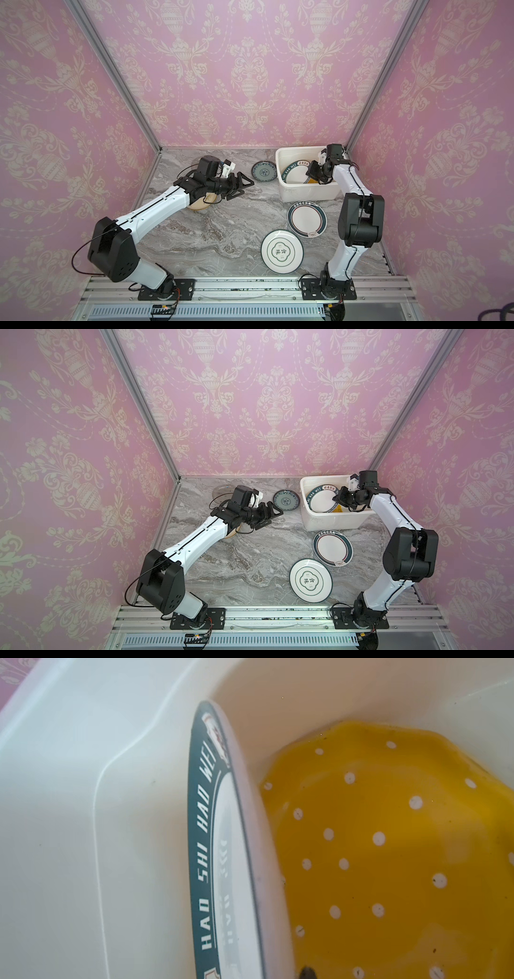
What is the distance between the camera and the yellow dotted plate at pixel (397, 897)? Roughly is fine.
19 centimeters or so.

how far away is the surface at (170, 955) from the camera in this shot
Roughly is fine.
Estimated at 22 centimeters.

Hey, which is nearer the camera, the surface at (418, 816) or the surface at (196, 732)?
The surface at (196, 732) is closer.

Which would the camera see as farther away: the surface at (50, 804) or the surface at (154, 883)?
the surface at (154, 883)

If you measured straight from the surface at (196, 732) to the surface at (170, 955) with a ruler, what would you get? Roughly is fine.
Best guess: 14 centimeters.

